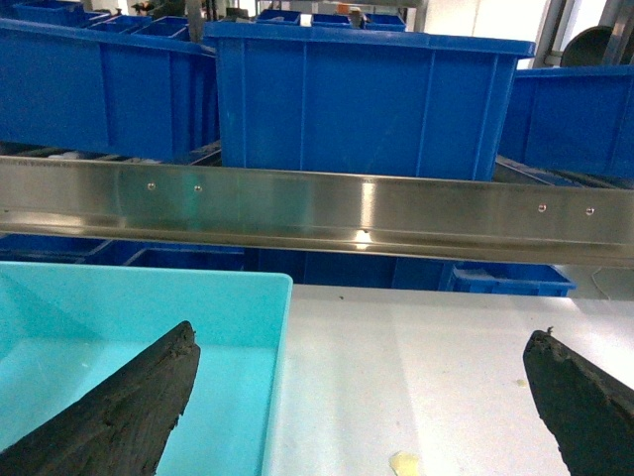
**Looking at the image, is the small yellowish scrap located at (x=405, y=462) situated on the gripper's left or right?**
Right.

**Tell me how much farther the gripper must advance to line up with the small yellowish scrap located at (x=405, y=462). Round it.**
0.13 meters.

